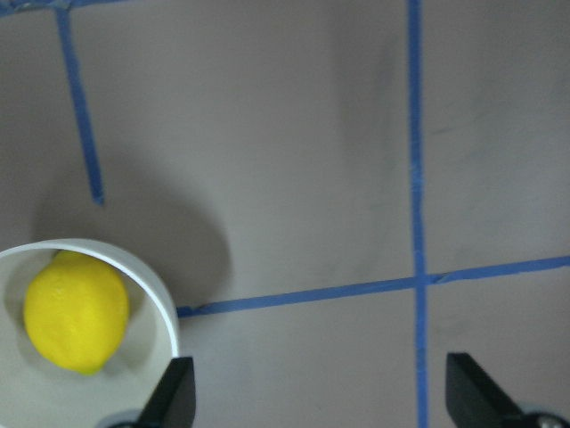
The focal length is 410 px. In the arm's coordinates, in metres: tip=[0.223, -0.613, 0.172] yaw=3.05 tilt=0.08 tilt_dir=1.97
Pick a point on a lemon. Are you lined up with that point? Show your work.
Lemon: at (76, 303)
Going straight down, the gripper lands at: (294, 247)
Gap right in the picture ~ -0.149 m
Gap up in the picture ~ -0.019 m
Picture right, in the arm's axes = (cos(yaw), sin(yaw)) = (cos(3.05), sin(3.05)) = (-0.996, 0.091)
Picture up, in the arm's axes = (-sin(yaw), cos(yaw)) = (-0.091, -0.996)
Move = gap right * picture right + gap up * picture up = -0.149 * (-0.996, 0.091) + (-0.019) * (-0.091, -0.996) = (0.150, 0.005) m
New position = tip + move = (0.223, -0.613) + (0.150, 0.005) = (0.373, -0.608) m
Distance to move = sqrt(0.150**2 + 0.005**2) = 0.150 m
Lined up (within 0.02 m)? 0.150 >= 0.02, so no
